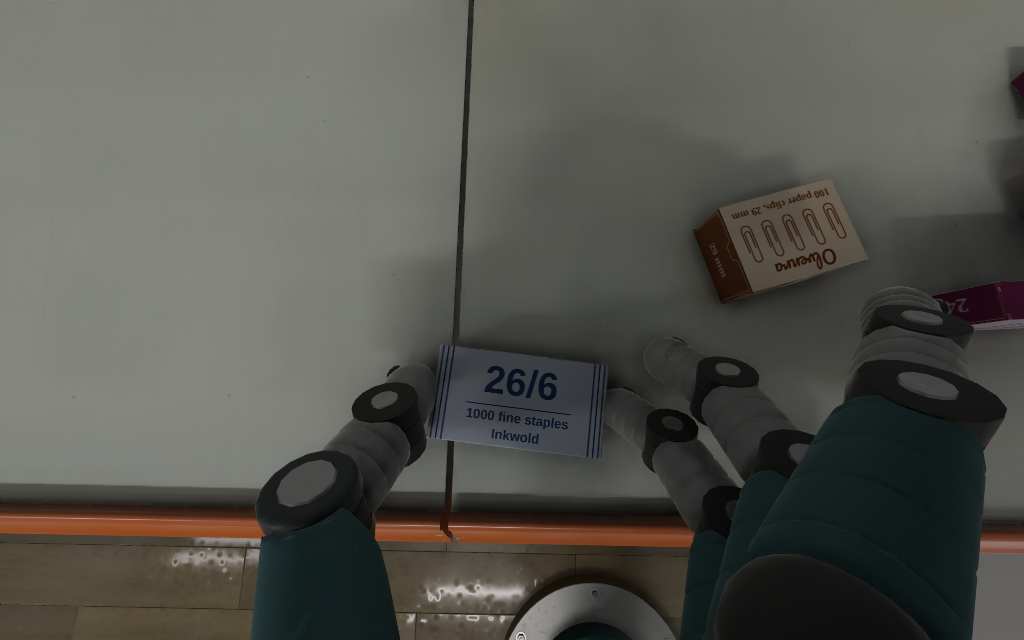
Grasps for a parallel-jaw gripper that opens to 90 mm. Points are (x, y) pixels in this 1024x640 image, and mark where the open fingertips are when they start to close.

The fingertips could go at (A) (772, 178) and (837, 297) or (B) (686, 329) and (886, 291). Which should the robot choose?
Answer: A

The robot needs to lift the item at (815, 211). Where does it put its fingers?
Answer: [[738, 188], [790, 311]]

